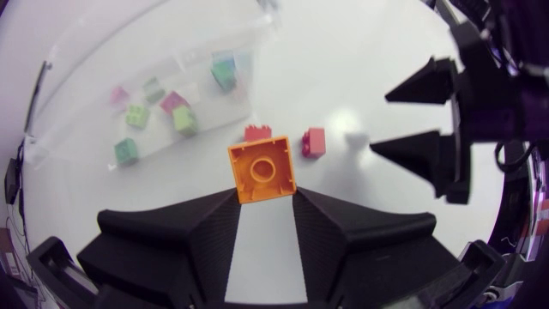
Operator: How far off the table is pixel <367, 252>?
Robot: Roughly 20.1 centimeters.
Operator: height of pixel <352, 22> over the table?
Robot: Roughly 0.0 centimeters.
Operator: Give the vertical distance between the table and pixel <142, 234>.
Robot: Roughly 20.5 centimeters.
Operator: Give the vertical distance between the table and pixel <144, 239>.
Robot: Roughly 20.4 centimeters.
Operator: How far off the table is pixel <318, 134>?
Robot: Roughly 3.1 centimeters.
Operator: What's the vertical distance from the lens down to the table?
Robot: Roughly 24.6 centimeters.
